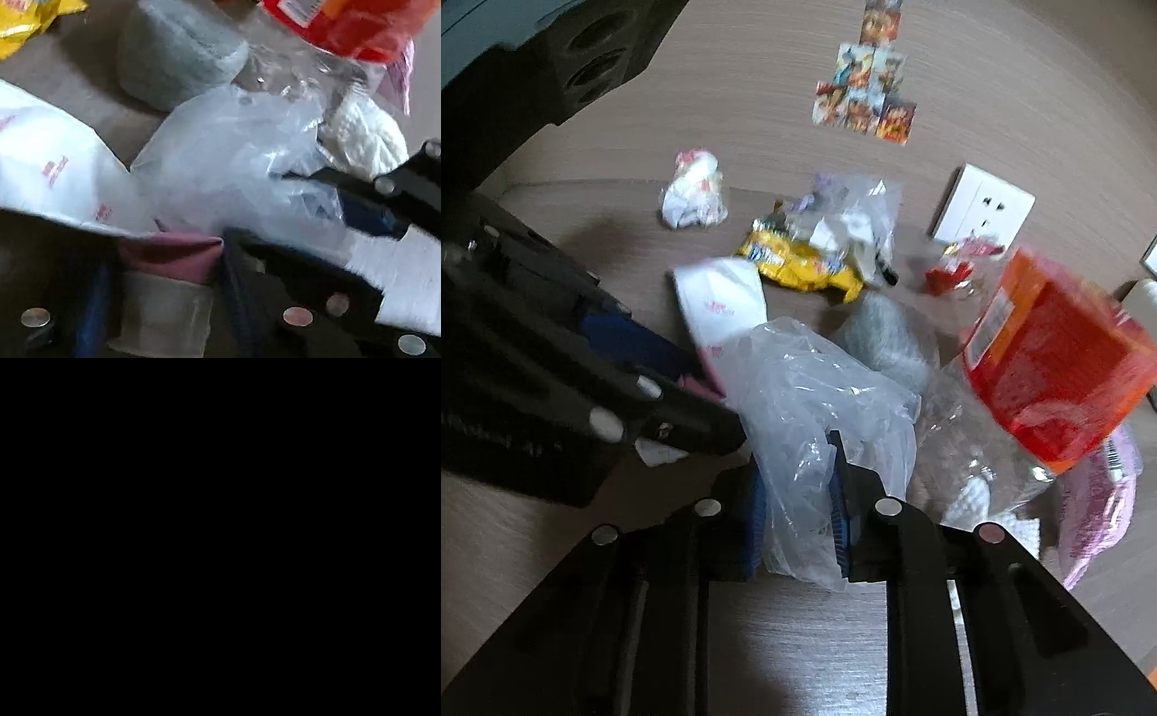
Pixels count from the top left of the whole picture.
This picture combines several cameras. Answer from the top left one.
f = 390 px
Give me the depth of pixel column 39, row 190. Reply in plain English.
Pixel column 39, row 190 is at a depth of 9.1 cm.

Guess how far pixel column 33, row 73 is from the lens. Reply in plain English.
From the lens, pixel column 33, row 73 is about 13.5 cm away.

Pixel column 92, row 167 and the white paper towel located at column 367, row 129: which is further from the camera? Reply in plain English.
For pixel column 92, row 167 versus the white paper towel located at column 367, row 129, the deeper object is the white paper towel located at column 367, row 129.

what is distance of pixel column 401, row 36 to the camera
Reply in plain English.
In camera coordinates, pixel column 401, row 36 has a depth of 14.6 cm.

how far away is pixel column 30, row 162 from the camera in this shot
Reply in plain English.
Relative to the camera, pixel column 30, row 162 sits at a depth of 9.2 cm.

